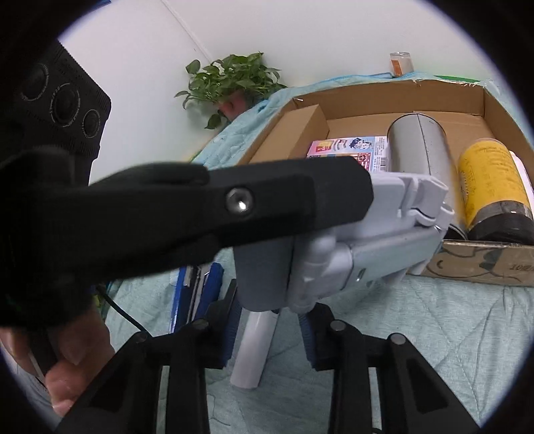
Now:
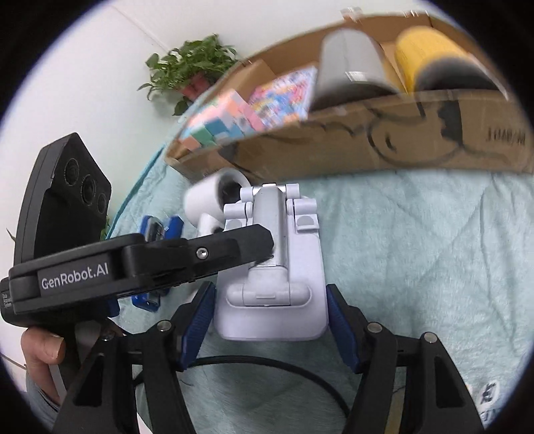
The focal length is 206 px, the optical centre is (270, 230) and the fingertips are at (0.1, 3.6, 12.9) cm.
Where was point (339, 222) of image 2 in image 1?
[382, 317]
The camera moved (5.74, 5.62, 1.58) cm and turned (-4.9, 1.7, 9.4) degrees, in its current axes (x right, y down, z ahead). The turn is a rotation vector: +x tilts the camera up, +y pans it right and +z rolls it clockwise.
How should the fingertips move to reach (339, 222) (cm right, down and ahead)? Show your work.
In image 1: (382, 317)
Lens distortion: too large to triangulate
Estimated depth ~ 15.2 cm
Right of the camera ~ 5.3 cm
Down from the camera ~ -0.7 cm
Offset = (right, down, depth) - fingertips = (5.3, -0.7, 15.2) - (0.1, 3.6, 12.9) = (5.2, -4.3, 2.3) cm
Would closing now pinch that exact spot? no
